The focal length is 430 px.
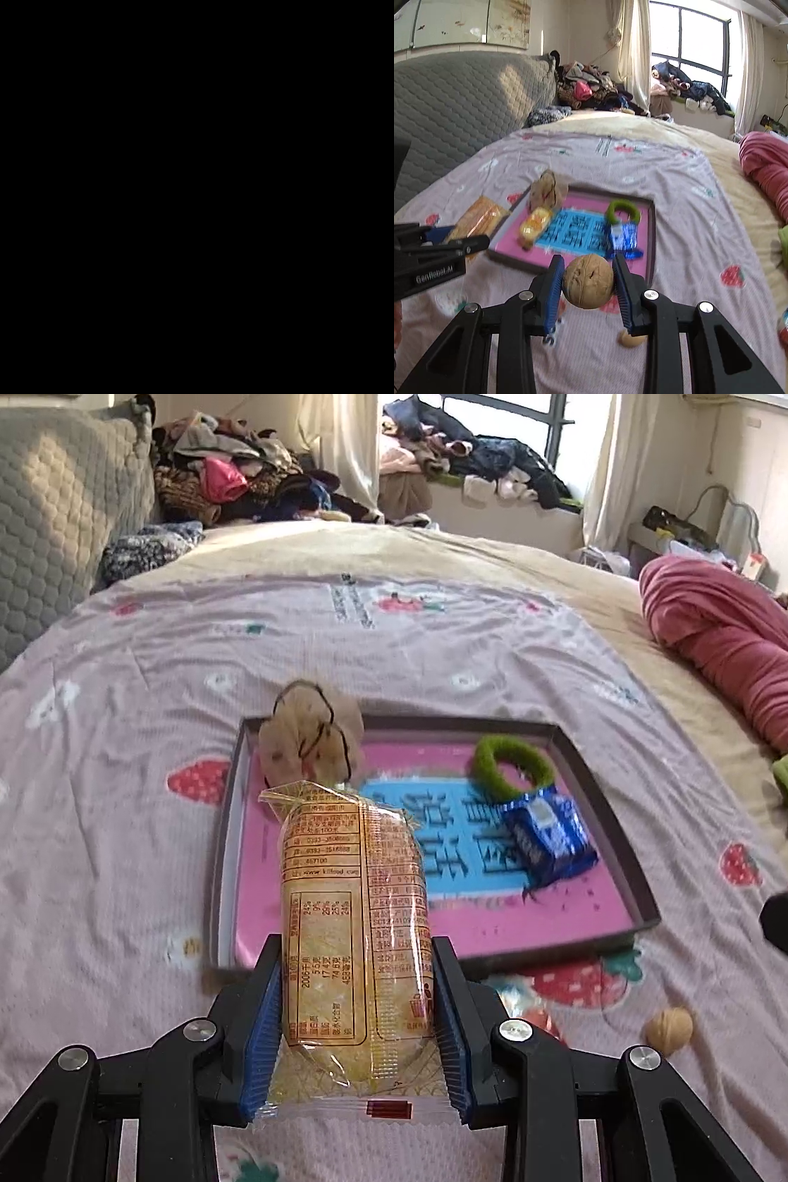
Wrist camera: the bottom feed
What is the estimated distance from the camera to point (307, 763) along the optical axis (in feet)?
1.080

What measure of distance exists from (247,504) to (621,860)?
1.697 metres

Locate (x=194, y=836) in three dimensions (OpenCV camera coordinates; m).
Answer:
(-0.149, 0.034, 0.302)

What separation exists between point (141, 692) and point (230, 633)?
156 mm

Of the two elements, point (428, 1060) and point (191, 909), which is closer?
point (428, 1060)

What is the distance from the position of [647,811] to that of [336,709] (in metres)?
0.306

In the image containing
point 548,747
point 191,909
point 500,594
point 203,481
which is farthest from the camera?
point 203,481

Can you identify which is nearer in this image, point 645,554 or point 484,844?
point 484,844

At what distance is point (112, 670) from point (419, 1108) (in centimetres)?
56.0

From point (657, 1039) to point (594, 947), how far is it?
80 mm

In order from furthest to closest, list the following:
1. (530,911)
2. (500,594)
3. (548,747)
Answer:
(500,594), (548,747), (530,911)

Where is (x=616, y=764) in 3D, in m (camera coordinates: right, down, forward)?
(0.243, -0.030, 0.434)

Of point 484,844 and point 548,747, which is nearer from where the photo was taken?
point 484,844

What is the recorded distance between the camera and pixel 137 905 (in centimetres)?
24.9

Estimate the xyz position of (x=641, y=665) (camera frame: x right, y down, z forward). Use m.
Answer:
(0.453, -0.233, 0.684)

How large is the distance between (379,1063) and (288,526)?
152.3 cm

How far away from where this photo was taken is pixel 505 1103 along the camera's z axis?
6.1 centimetres

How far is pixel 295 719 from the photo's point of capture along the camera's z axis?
33.1 centimetres

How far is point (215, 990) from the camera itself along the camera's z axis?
0.222 meters

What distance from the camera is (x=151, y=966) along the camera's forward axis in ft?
0.726

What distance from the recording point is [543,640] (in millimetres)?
633

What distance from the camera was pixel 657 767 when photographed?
0.438 metres

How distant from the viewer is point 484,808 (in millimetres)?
357
